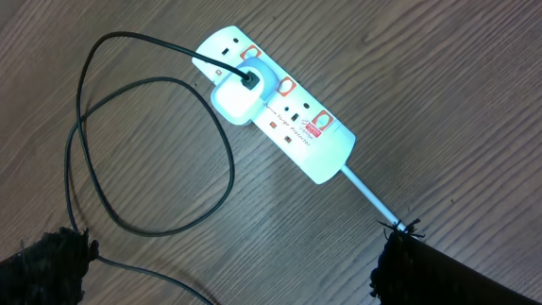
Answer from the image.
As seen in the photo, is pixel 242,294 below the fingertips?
Yes.

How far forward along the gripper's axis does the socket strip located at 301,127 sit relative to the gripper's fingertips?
About 0.230 m along the axis.

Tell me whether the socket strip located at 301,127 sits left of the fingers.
no

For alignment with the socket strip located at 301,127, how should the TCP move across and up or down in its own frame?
It's 0.067 m to the right and 0.059 m down.

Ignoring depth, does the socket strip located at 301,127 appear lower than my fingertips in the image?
No.

